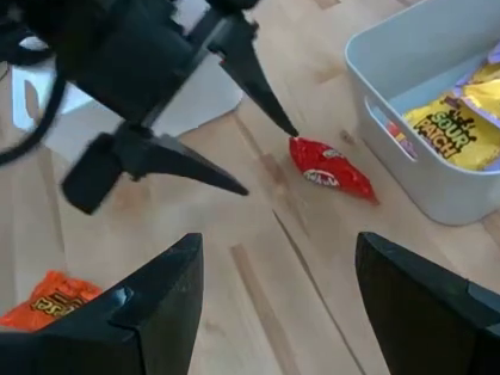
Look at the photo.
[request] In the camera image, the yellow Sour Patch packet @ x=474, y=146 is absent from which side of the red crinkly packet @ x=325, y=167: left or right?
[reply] Left.
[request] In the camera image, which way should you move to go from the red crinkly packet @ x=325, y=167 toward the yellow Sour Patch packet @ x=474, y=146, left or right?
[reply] Right.
